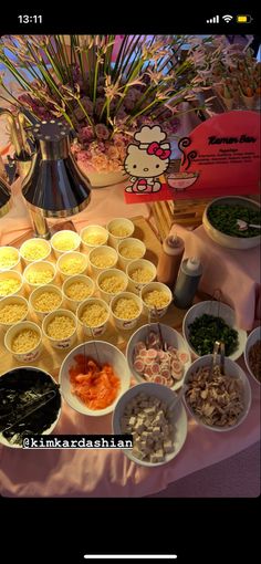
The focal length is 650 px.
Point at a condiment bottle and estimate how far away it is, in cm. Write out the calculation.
Location: (170, 260)
Edge pixels: (165, 283), (175, 233)
Size in pixels = sqrt((175 - 165)^2 + (283 - 233)^2) = 51 px
Physical size ≈ 14.0 cm
Distance from the camera = focal length * physical size / size in pixels = 650 * 14.0 / 51 = 178.4 cm
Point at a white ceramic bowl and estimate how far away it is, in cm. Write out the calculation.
Location: (175, 418)
Edge pixels: (132, 387), (177, 453)
Size in pixels = sqrt((177 - 132)^2 + (453 - 387)^2) = 80 px
Physical size ≈ 20.1 cm
Distance from the camera = focal length * physical size / size in pixels = 650 * 20.1 / 80 = 163.3 cm
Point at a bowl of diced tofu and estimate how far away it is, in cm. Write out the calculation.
Location: (150, 424)
Edge pixels: (138, 384), (164, 463)
Size in pixels = sqrt((164 - 138)^2 + (463 - 384)^2) = 83 px
Physical size ≈ 20.6 cm
Distance from the camera = focal length * physical size / size in pixels = 650 * 20.6 / 83 = 161.3 cm
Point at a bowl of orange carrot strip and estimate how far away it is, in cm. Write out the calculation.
Location: (94, 377)
Edge pixels: (82, 413), (105, 342)
Size in pixels = sqrt((105 - 82)^2 + (413 - 342)^2) = 75 px
Physical size ≈ 19.4 cm
Distance from the camera = focal length * physical size / size in pixels = 650 * 19.4 / 75 = 168.1 cm
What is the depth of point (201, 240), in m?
1.78
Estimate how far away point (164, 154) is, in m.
1.64
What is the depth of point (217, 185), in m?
1.80
